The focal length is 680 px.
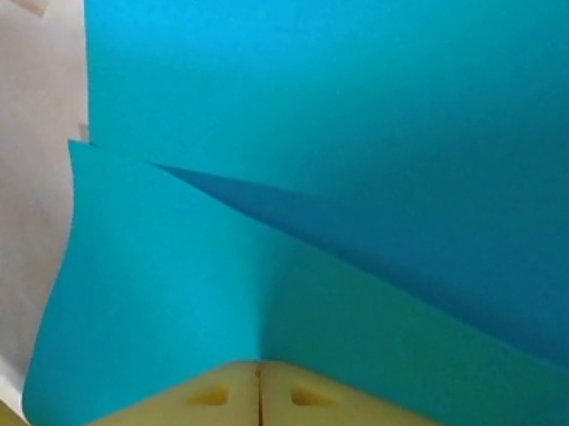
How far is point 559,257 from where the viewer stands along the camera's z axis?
64mm

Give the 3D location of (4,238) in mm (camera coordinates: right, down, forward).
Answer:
(-63, 6, 149)

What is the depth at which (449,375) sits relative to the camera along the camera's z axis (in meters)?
0.075

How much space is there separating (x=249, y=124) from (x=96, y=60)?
1.37 inches

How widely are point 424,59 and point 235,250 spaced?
0.129 ft

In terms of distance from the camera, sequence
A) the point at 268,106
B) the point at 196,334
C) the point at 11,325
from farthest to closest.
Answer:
the point at 11,325, the point at 196,334, the point at 268,106

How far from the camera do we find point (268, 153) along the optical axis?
0.280 feet

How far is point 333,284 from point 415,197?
0.055 ft

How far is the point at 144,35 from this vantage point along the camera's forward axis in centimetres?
9.6

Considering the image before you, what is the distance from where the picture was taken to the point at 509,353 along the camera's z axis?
7.0cm

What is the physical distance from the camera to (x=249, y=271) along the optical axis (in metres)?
0.093

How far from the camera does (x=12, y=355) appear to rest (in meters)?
0.164

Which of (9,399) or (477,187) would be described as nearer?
(477,187)

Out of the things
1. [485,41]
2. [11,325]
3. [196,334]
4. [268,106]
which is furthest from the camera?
[11,325]

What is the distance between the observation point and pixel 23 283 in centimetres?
14.8

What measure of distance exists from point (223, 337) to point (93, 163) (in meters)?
0.038

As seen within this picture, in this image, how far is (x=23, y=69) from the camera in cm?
12.3

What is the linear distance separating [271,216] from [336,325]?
1.6cm

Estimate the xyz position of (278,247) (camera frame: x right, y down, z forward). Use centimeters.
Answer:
(-0.1, 0.4, 8.8)

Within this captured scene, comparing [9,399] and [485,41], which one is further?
[9,399]

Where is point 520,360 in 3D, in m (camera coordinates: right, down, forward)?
(0.023, 0.014, 0.069)

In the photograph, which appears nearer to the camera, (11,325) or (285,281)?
(285,281)
